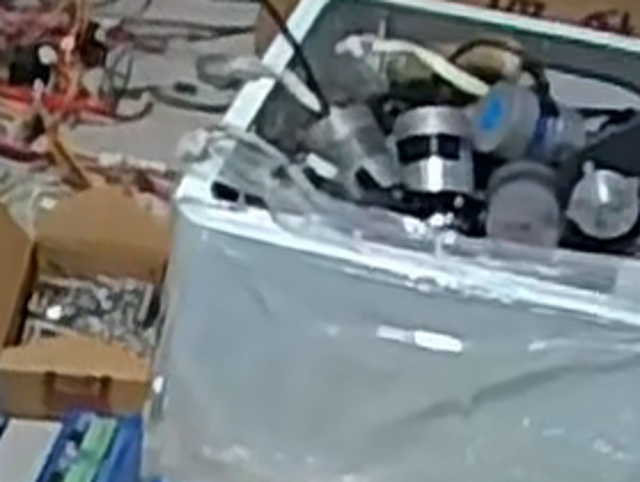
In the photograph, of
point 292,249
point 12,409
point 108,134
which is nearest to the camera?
point 292,249

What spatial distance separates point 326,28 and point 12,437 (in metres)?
0.397

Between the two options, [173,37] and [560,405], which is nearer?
[560,405]

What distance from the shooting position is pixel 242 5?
1549 millimetres

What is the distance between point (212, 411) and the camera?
3.531 feet

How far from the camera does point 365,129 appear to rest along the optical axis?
1.049m

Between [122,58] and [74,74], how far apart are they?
0.275ft

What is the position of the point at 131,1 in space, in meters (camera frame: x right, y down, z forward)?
(-0.180, -0.229, 1.532)

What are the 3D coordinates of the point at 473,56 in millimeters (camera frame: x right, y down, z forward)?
(113, -135, 1185)

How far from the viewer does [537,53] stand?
3.948 ft

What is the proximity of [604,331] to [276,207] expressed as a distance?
8.53 inches

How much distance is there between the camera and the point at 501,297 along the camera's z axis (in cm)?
98.9

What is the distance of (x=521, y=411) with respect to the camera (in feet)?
3.351

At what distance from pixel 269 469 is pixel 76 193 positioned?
316 mm

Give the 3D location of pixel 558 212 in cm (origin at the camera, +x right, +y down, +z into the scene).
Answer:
(15.9, -1.9, 108.7)

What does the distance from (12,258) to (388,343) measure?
0.294 m

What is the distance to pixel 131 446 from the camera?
1.026 meters

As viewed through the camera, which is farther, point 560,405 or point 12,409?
point 12,409

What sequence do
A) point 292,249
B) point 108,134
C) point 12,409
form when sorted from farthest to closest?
1. point 108,134
2. point 12,409
3. point 292,249

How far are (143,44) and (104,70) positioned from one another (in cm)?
6.7

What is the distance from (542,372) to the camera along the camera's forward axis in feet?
3.295

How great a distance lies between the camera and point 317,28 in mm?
1248
